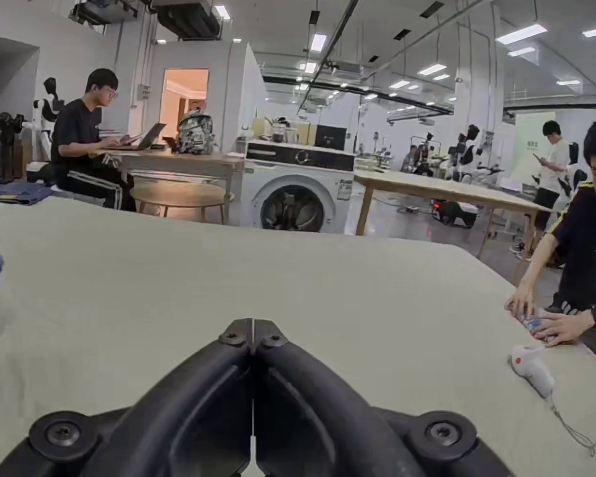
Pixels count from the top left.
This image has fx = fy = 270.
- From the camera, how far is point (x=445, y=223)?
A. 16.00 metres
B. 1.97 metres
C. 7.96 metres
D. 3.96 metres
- D
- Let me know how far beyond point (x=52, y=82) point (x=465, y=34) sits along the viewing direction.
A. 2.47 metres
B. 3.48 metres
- A
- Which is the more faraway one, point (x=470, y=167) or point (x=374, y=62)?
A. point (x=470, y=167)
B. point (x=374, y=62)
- B
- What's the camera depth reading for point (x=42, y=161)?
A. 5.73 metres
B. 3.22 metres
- B
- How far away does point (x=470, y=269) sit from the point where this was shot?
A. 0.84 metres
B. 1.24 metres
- A
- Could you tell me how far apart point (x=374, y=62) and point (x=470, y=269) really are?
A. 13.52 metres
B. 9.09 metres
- B
